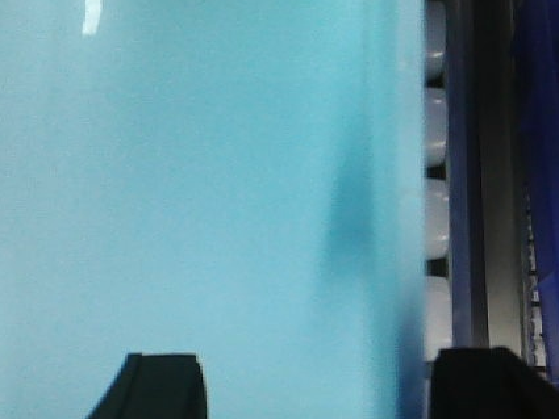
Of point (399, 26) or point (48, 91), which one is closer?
point (399, 26)

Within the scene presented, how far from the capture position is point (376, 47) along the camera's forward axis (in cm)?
22.7

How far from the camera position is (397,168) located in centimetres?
12.8

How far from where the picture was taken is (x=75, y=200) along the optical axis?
21.0 cm

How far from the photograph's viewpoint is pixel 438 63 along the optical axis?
0.820 feet

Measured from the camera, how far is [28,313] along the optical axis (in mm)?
208

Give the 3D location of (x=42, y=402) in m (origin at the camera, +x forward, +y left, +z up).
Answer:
(0.204, 0.072, -0.059)

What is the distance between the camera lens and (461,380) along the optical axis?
3.78 inches

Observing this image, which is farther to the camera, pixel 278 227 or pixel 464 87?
pixel 464 87

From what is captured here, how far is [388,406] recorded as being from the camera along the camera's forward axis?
207 mm

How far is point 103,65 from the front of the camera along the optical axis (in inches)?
8.45

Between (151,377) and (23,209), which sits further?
(23,209)

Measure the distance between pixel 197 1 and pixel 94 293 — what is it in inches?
3.89

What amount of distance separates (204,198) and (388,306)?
0.257 feet

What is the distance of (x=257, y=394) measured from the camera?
19.9 centimetres

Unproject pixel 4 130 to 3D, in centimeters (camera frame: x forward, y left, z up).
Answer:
(21.6, 8.8, 2.5)

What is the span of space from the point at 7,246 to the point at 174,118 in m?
0.066

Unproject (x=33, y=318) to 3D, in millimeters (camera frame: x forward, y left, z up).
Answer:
(207, 76, -34)

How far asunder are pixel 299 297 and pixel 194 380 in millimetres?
106

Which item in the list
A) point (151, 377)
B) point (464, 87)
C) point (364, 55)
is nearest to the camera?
point (151, 377)

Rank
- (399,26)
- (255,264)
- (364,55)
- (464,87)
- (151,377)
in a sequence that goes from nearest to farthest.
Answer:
(151,377) < (399,26) < (255,264) < (364,55) < (464,87)

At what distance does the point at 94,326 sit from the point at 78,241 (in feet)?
0.089

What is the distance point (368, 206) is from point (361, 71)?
0.160 feet
